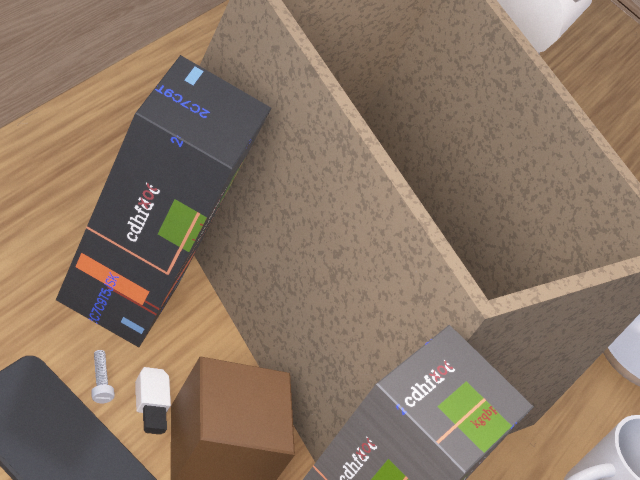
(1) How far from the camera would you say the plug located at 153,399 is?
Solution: 0.913 meters
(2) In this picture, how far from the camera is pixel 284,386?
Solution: 0.898 meters
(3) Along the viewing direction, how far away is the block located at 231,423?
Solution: 0.862 meters
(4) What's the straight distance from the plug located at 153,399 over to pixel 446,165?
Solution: 0.311 meters
